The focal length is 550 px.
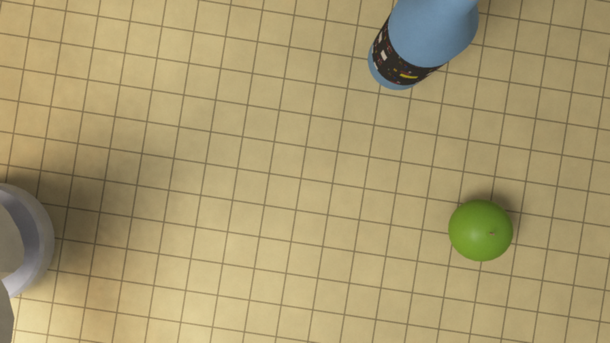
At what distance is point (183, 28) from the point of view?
0.676 meters

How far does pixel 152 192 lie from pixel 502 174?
432mm

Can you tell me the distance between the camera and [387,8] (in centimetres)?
68.1

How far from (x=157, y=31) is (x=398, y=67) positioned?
1.000ft

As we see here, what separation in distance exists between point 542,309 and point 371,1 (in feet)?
1.435

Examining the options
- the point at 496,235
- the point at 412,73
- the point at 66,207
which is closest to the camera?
the point at 412,73

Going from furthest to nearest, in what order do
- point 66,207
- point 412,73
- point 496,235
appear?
point 66,207 > point 496,235 > point 412,73

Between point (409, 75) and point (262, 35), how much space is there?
200 millimetres

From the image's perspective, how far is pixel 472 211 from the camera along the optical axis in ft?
2.055

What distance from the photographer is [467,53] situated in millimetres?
682

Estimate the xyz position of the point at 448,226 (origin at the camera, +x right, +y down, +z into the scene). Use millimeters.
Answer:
(171, 66, 657)

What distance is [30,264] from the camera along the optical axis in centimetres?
63.8

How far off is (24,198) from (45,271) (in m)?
0.093

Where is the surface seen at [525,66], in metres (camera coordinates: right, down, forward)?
(0.274, -0.130, 0.684)

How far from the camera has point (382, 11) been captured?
0.681m

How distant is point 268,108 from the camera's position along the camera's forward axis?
2.225 feet

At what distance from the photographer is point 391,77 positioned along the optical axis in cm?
61.8

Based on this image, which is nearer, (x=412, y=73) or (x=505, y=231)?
(x=412, y=73)

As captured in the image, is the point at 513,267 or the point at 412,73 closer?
the point at 412,73

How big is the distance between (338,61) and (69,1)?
33.6 cm

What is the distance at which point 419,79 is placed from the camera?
610 millimetres

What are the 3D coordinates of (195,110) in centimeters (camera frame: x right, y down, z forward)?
(-13.4, -7.5, 67.7)

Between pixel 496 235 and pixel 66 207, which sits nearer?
pixel 496 235
